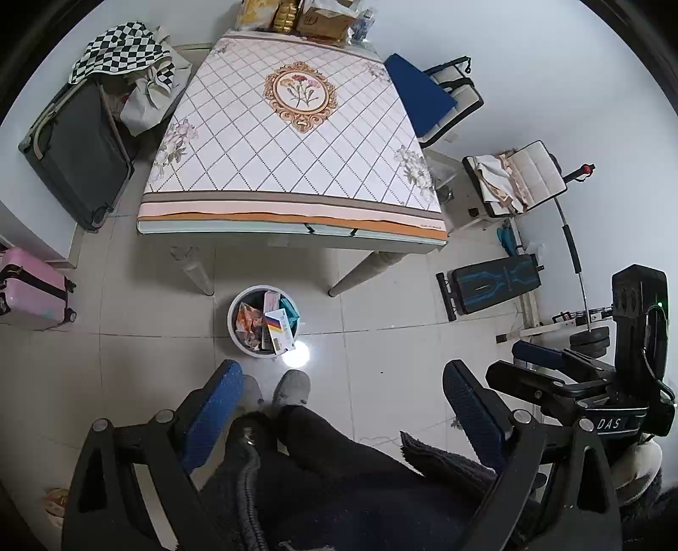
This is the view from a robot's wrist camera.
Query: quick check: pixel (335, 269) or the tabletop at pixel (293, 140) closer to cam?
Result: The tabletop at pixel (293, 140)
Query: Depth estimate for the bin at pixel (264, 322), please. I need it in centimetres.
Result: 82.8 cm
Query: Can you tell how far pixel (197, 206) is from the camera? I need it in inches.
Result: 15.6 in
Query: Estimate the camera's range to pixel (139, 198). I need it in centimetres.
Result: 96.2 cm
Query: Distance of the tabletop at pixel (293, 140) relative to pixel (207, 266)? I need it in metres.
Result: 0.749 m
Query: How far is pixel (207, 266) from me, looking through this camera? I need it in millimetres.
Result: 1033 mm
